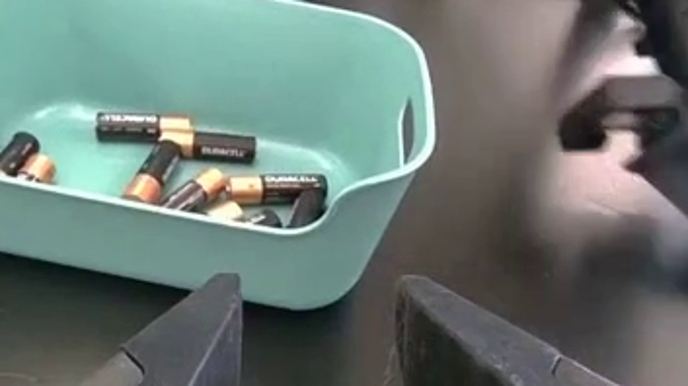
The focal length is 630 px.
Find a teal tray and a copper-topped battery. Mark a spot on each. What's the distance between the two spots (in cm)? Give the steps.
Teal tray: pixel (291, 73), depth ≈ 33.1 cm
Copper-topped battery: pixel (269, 188), depth ≈ 32.2 cm
Difference across the image ≈ 6.1 cm
Depth difference = 33.1 - 32.2 = 0.9 cm
Total distance = √(difference across the image² + depth difference²) = √(6.1² + 0.9²) = 6.2 cm
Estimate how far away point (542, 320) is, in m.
0.28
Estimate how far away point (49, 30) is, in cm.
36.1
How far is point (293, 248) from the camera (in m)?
0.24
